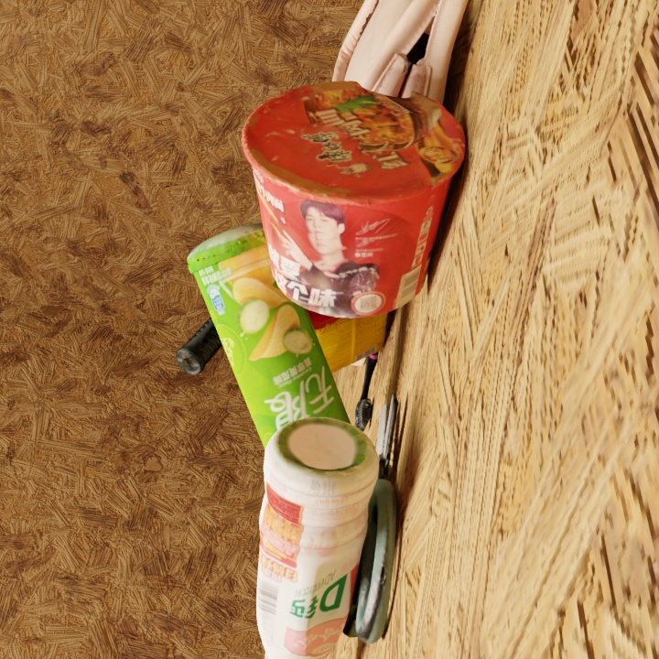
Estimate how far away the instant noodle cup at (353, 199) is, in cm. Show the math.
Edge pixels: (350, 81), (350, 318)
Physical size ≈ 15.4 cm
Size in pixels = 318 - 81 = 237 px
Focal length ≈ 840 px
Depth = focal length · physical size / size in pixels = 840 · 15.4 / 237 = 54.6 cm
